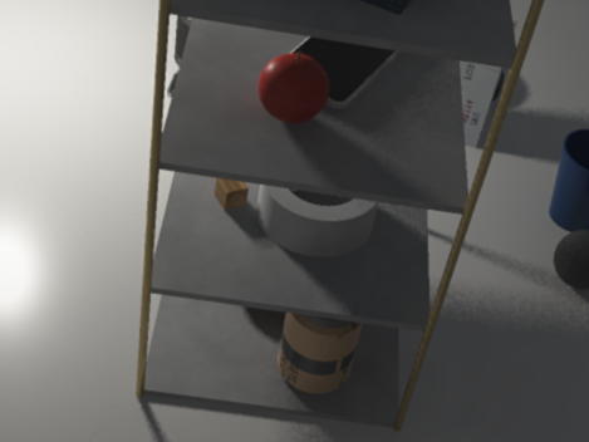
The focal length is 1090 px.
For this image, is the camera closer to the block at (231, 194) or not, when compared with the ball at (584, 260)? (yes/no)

Yes.

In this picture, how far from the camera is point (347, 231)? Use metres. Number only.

1.020

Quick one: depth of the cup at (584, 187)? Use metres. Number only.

1.283

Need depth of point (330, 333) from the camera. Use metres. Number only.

1.037

